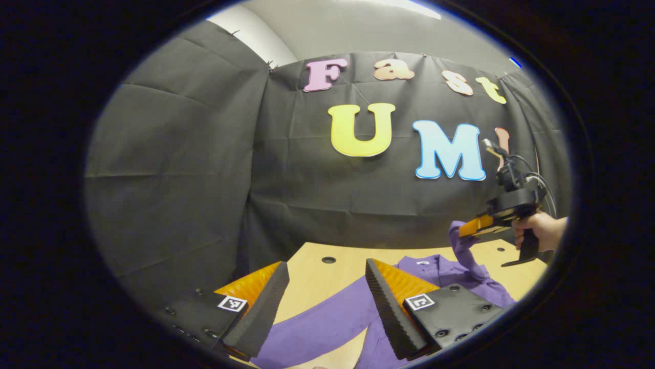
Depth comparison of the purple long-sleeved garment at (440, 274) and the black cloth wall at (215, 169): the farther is the black cloth wall.
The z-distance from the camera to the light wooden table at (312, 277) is 469mm.
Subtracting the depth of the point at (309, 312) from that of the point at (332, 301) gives 50mm.
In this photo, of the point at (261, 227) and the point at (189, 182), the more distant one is the point at (261, 227).
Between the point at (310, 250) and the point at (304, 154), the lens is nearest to the point at (310, 250).
